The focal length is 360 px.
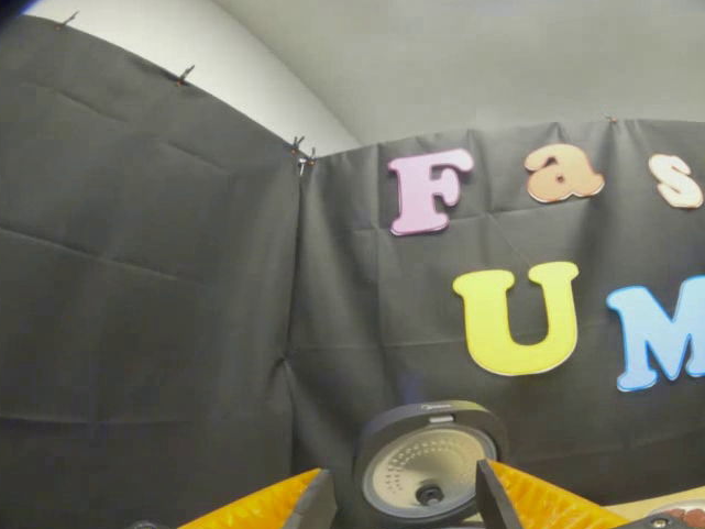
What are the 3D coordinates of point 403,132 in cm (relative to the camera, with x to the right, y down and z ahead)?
(43.9, -143.5, 310.7)

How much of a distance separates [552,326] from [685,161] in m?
0.921

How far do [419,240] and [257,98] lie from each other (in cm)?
158.9

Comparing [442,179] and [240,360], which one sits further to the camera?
[442,179]

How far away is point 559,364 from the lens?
76.1 cm

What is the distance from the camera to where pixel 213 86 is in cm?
154.3

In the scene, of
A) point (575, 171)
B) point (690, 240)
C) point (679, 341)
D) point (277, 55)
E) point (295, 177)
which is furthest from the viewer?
point (277, 55)

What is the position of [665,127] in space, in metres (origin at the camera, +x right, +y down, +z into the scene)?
(1.188, -0.675, 0.862)

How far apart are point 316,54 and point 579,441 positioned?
2902 millimetres

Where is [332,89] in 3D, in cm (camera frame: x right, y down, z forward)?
(-21.7, -164.9, 258.9)

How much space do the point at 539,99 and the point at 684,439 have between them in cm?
280.8

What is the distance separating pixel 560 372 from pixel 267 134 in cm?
141.1

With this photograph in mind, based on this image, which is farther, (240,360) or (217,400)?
(240,360)

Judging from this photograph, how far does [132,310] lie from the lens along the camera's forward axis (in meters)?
0.697

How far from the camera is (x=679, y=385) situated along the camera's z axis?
586 millimetres

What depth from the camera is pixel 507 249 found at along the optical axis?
0.966m

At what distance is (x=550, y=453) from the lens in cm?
68.8

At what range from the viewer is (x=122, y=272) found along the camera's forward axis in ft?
2.286

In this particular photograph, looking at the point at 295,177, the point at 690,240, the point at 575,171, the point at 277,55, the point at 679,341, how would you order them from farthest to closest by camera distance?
the point at 277,55 → the point at 295,177 → the point at 575,171 → the point at 690,240 → the point at 679,341

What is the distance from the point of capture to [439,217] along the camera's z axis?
1.101 meters

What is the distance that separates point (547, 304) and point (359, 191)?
0.794m

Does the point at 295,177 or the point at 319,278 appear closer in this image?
the point at 319,278

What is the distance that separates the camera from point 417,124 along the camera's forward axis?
116.57 inches
